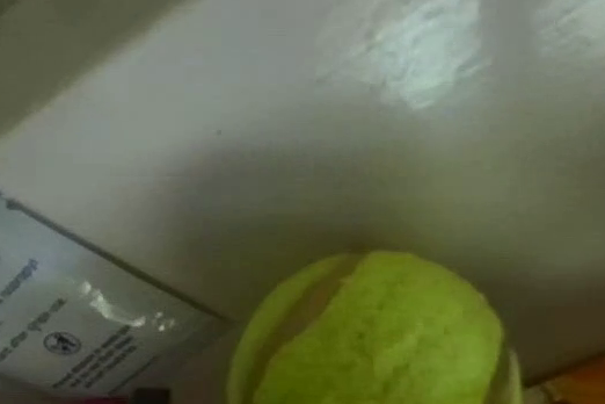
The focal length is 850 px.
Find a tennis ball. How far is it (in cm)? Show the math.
Pixel: (374, 396)
Edges: (226, 397), (523, 397)
Apparent size = 523 - 226 = 297 px
Actual size ~ 6.1 cm
Distance from the camera = focal length * actual size / apparent size = 850 * 6.1 / 297 = 17.5 cm
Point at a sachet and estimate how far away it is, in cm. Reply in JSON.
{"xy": [26, 290], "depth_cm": 20.4}
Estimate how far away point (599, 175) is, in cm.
18.3
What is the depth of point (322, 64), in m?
0.159
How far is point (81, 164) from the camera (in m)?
0.178
